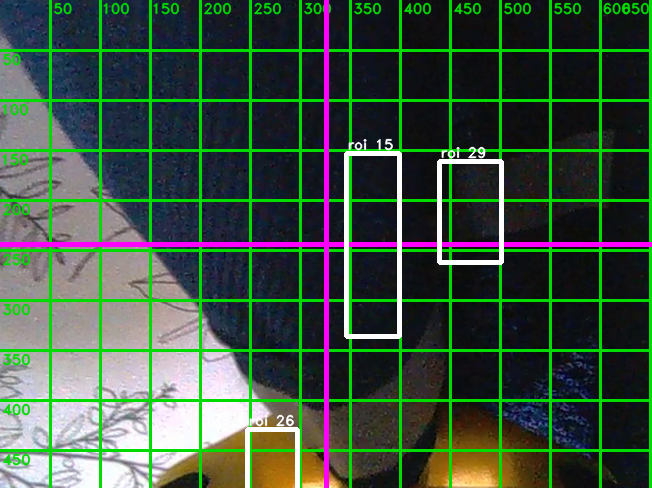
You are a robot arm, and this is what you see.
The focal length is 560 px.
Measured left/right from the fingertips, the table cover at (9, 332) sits 2.2 inches to the left.
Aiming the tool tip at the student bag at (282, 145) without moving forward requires 0.4 inches to the left and 2.1 inches up.
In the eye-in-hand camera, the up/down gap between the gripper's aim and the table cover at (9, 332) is 0.7 inches up.
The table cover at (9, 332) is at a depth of 3.3 inches.
